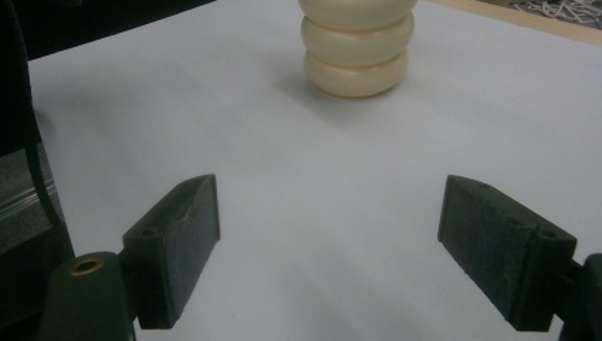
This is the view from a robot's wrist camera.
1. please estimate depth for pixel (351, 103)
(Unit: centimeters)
29.4 cm
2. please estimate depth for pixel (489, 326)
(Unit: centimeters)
15.8 cm
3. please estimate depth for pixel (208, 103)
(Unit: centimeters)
31.2 cm
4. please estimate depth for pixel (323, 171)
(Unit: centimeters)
23.9 cm
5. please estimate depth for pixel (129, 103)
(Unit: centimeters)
32.2 cm
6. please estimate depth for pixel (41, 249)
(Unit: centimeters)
35.0 cm
